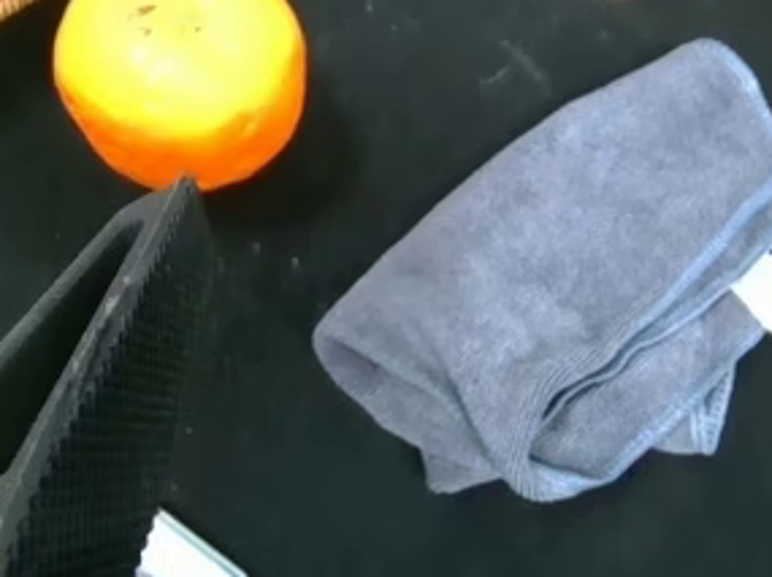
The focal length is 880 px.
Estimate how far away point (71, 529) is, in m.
0.080
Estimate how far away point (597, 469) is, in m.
0.264
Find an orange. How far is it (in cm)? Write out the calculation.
Pixel: (180, 36)
Edge pixels: (55, 66), (304, 66)
Apparent size = 304 - 55 = 249 px
Physical size ≈ 6.7 cm
Depth = focal length · physical size / apparent size = 880 · 6.7 / 249 = 23.7 cm
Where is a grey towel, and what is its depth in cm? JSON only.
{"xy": [534, 339], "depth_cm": 26.5}
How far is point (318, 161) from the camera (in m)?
0.300
